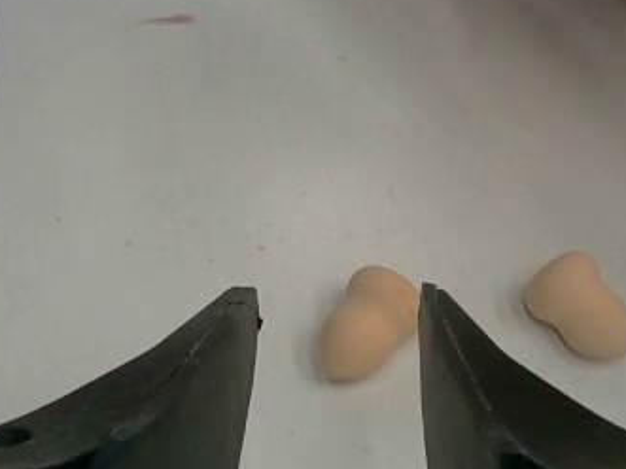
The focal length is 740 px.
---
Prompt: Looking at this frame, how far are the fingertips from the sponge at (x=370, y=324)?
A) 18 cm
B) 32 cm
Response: A)

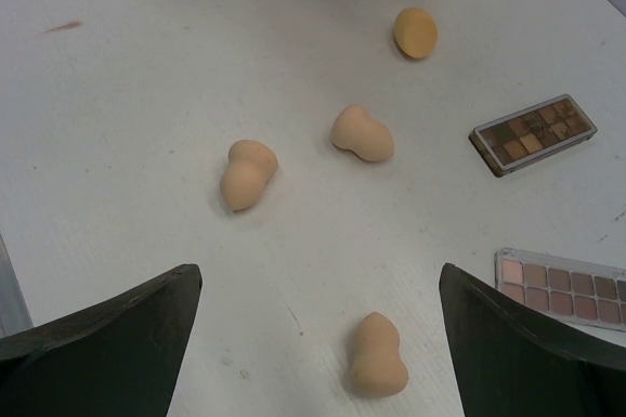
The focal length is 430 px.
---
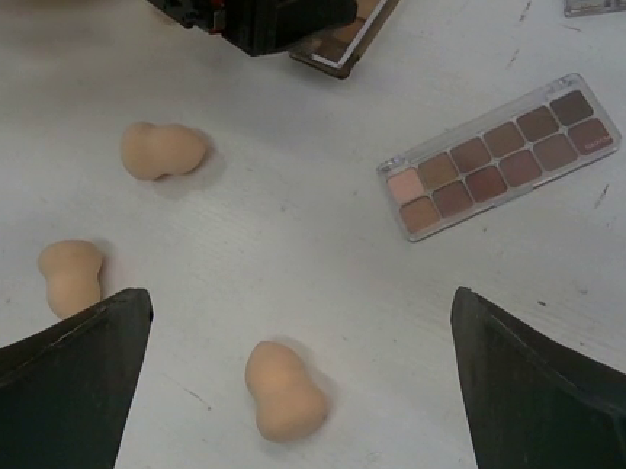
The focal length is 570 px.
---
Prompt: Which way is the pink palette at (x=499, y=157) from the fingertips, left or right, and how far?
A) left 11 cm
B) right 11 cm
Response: B)

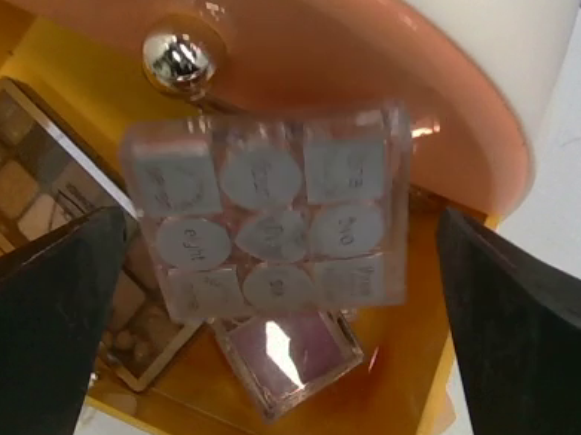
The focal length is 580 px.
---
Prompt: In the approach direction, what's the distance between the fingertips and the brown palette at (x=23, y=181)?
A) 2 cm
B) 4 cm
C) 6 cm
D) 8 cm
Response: C)

